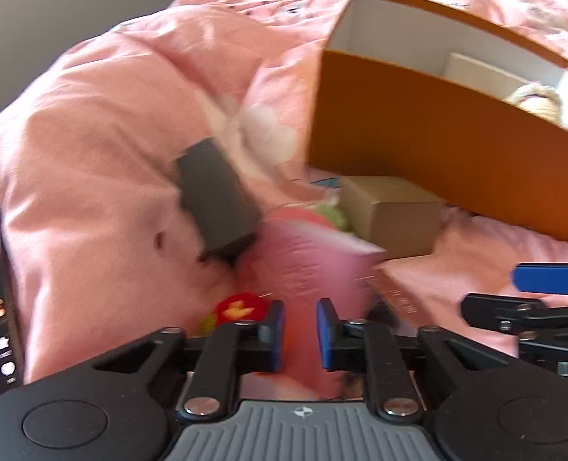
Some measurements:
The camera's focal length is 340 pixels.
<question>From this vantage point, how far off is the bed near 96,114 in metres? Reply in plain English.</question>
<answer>The camera is separated from the bed near 96,114 by 0.18 m.</answer>
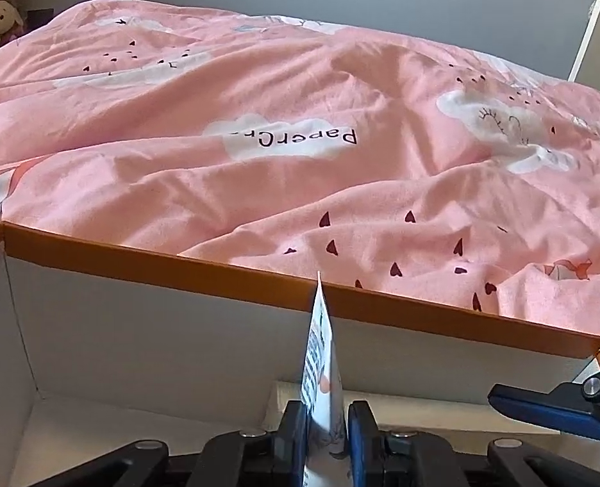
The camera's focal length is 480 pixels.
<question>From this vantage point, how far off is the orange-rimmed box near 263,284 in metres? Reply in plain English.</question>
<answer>The camera is separated from the orange-rimmed box near 263,284 by 0.18 m.</answer>
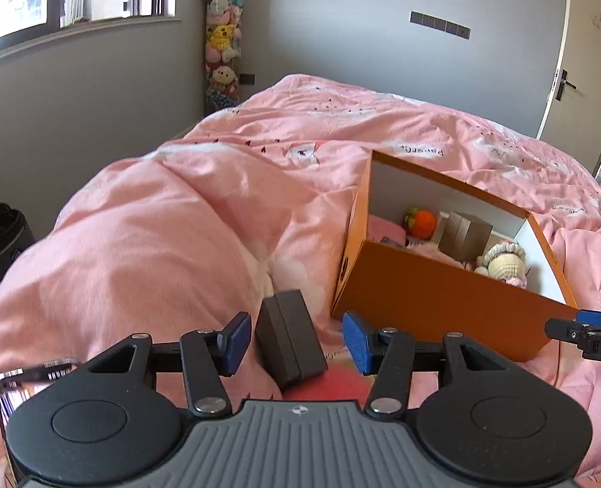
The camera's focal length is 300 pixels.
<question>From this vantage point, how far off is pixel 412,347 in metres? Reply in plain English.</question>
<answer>The camera is separated from pixel 412,347 by 0.09 m.</answer>
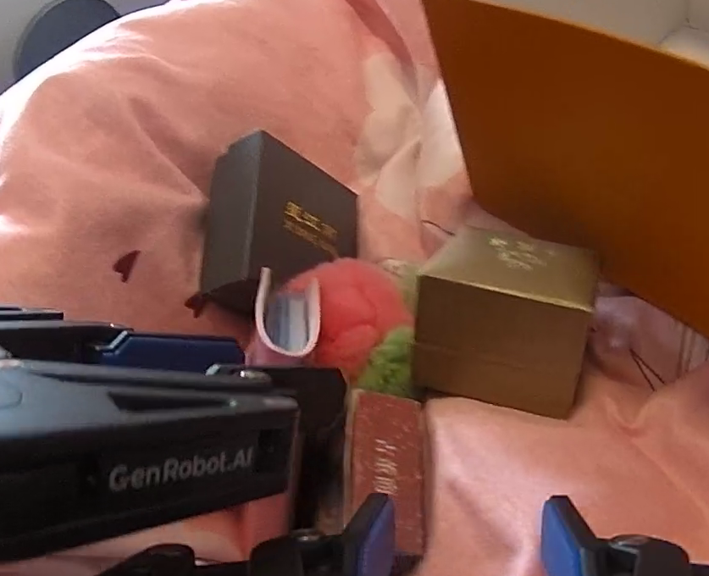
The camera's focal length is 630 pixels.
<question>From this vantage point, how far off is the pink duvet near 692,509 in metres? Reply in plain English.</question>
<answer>The camera is separated from the pink duvet near 692,509 by 0.18 m.</answer>
